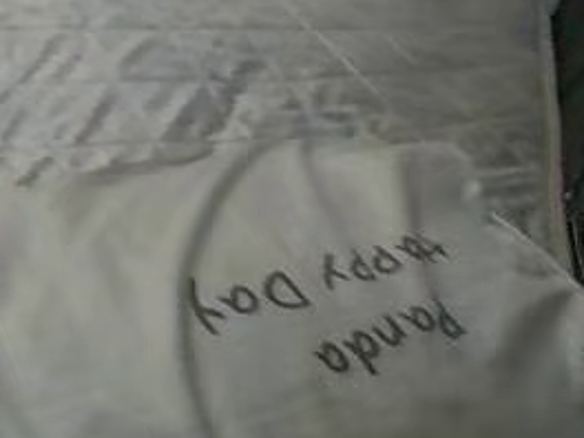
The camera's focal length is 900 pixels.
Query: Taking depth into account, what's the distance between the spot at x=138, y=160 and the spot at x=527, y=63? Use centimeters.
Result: Approx. 56.2 centimeters.
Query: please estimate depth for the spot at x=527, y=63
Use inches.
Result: Approx. 43.1 inches.
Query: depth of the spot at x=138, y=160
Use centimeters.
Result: Approx. 73.4 centimeters.
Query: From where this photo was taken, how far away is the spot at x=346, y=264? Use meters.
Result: Approx. 0.446 meters.
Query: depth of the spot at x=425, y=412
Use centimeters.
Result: Approx. 40.2 centimeters.
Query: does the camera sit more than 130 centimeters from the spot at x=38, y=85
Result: No.
